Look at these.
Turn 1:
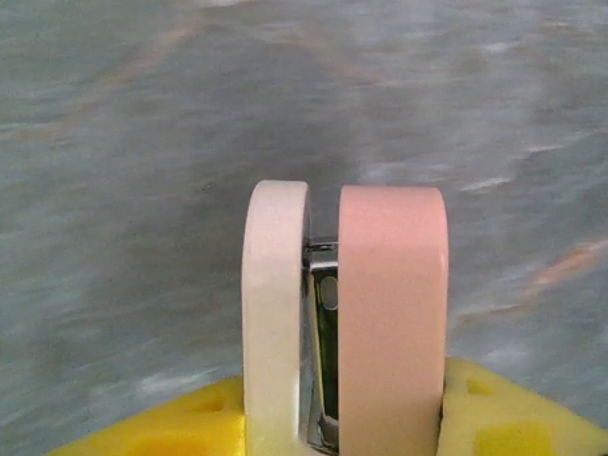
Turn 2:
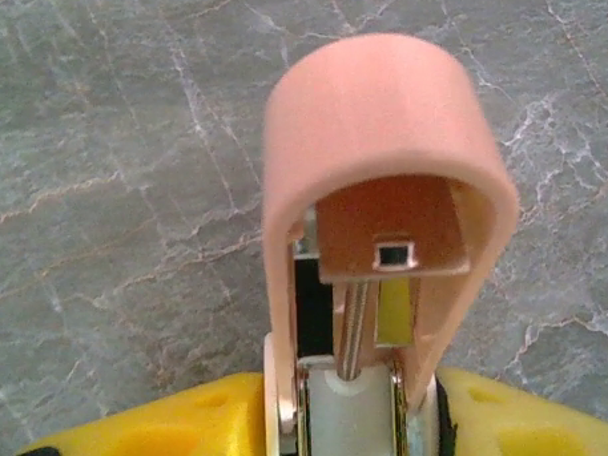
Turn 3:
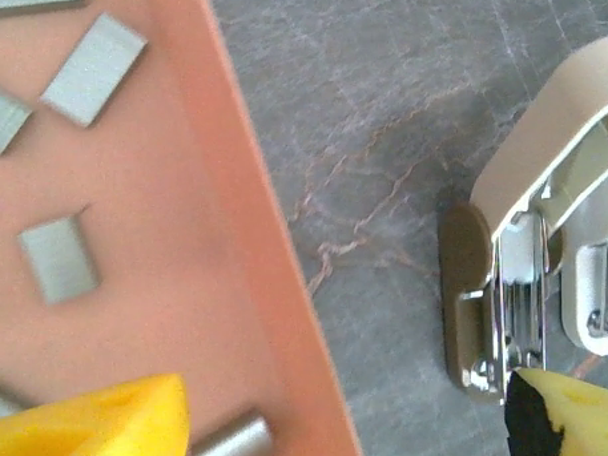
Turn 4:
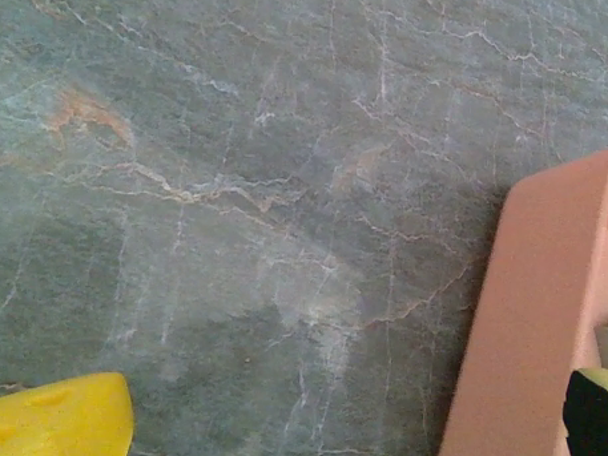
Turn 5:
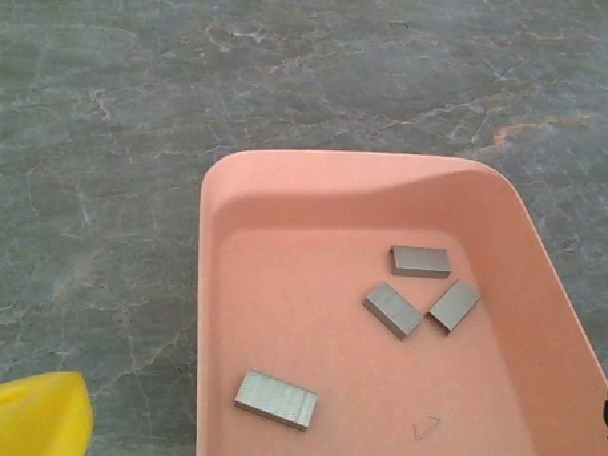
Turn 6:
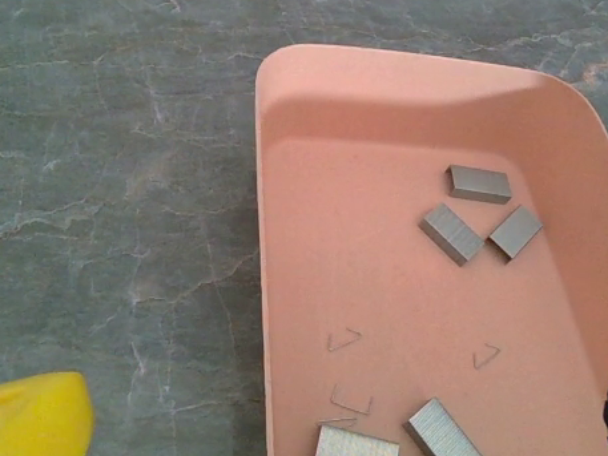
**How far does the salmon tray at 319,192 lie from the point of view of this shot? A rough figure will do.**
20 centimeters

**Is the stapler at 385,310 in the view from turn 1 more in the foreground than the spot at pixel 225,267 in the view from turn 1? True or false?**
True

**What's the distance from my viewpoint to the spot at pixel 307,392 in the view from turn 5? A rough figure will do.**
19 centimeters

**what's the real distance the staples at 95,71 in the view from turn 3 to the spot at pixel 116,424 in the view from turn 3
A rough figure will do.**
9 centimeters

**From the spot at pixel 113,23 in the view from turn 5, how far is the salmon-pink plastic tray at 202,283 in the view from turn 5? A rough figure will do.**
21 centimeters

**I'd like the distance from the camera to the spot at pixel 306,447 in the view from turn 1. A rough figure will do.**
8 centimeters

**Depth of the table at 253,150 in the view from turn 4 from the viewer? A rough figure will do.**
15 centimeters

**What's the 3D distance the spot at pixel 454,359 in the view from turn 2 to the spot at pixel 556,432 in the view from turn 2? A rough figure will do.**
4 centimeters

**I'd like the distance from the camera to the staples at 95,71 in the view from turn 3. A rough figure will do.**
13 centimeters

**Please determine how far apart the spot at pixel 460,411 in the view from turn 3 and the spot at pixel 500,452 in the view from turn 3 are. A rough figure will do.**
2 centimeters

